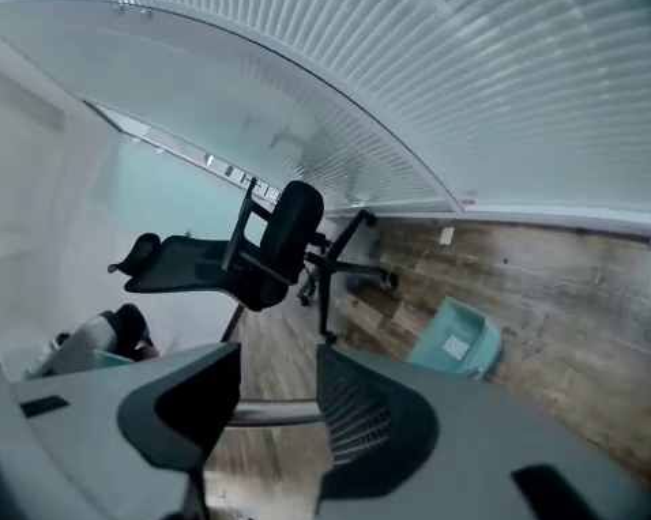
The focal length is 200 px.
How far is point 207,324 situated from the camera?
2.381 metres

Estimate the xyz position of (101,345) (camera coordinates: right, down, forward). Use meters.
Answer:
(-0.136, 0.058, 0.078)

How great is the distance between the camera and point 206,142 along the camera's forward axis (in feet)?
3.465

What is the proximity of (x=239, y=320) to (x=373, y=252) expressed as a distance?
7.086 feet

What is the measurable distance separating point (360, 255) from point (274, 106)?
0.868m

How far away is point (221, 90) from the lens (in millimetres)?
517

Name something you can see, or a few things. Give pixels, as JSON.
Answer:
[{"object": "metal pole", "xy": [270, 415]}]

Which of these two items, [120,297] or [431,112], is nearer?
[431,112]

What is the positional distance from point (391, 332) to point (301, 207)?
612 millimetres

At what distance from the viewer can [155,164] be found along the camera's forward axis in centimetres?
175.0

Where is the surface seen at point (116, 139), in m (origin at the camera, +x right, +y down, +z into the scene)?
(-2.434, -1.459, 1.436)

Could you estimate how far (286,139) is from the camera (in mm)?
749

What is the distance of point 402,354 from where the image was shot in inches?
28.83

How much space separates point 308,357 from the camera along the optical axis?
1148mm

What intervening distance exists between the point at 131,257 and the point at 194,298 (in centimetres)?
170.4

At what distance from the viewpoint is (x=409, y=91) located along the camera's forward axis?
14.00 inches

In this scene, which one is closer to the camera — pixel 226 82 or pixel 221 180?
pixel 226 82

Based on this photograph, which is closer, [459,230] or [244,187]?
[459,230]
